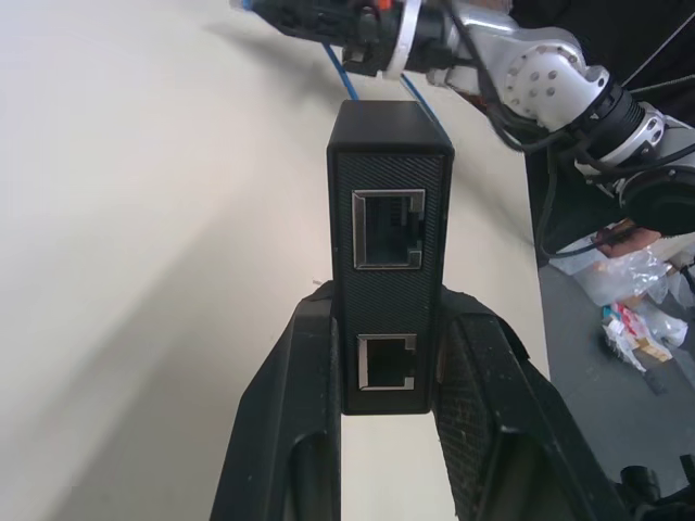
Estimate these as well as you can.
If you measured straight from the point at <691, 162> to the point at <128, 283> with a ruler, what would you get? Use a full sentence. The segment joining the point at <691, 162> and the point at <128, 283> has a length of 0.401 metres.
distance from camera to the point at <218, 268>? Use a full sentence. The camera depth at the point at <218, 268> is 0.211 metres.
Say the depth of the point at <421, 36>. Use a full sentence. The camera's distance to the point at <421, 36> comes out to 0.308 metres.
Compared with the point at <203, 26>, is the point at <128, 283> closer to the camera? Yes
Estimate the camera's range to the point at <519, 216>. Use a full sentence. The camera's distance to the point at <519, 216> comes out to 0.478 metres.
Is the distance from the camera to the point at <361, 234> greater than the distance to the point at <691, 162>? No
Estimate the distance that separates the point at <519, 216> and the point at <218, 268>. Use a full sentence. The distance of the point at <519, 216> from the point at <218, 268> is about 0.374 metres.
